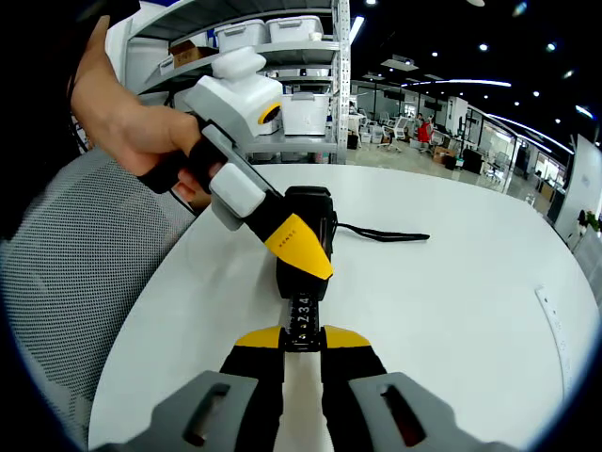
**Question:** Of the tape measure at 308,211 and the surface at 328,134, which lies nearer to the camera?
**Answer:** the tape measure at 308,211

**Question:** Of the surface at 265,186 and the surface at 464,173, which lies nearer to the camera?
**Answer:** the surface at 265,186

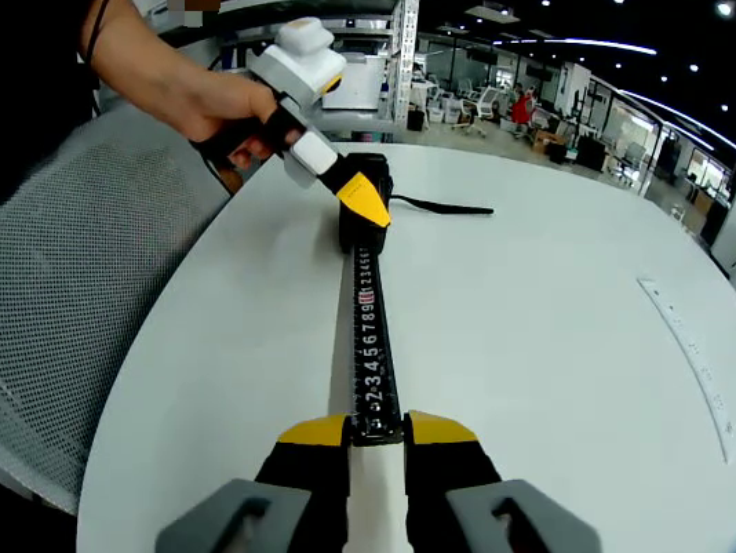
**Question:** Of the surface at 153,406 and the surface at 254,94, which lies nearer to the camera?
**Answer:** the surface at 153,406

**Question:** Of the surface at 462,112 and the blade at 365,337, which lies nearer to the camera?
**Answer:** the blade at 365,337

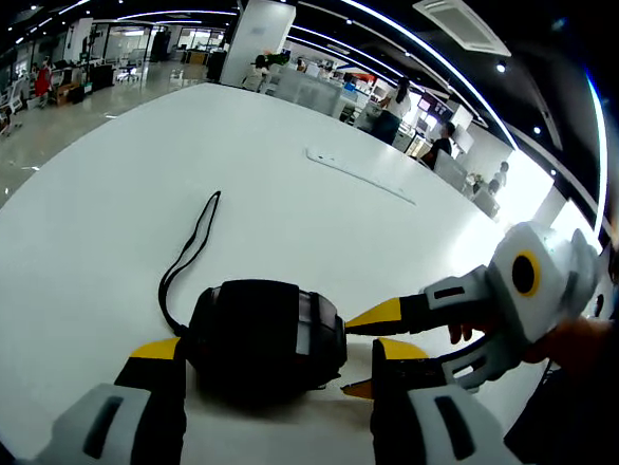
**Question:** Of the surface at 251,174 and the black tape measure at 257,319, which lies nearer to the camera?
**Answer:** the black tape measure at 257,319

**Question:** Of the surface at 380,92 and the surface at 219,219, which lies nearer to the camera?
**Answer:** the surface at 219,219

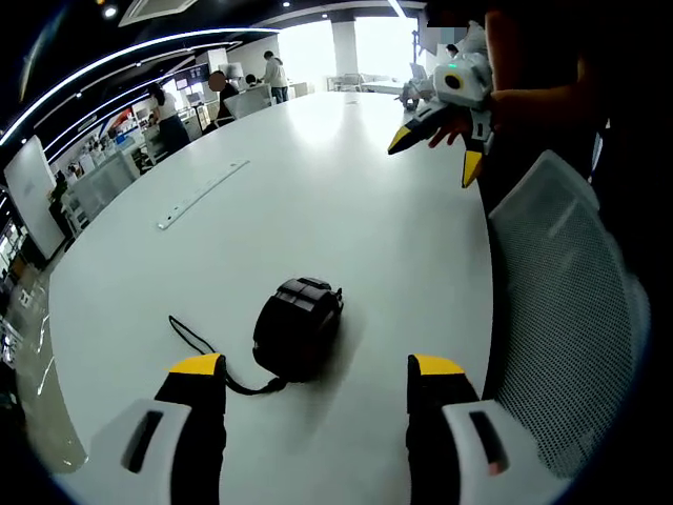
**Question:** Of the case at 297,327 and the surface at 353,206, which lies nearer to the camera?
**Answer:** the case at 297,327

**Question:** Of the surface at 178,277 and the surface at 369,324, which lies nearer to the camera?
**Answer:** the surface at 369,324

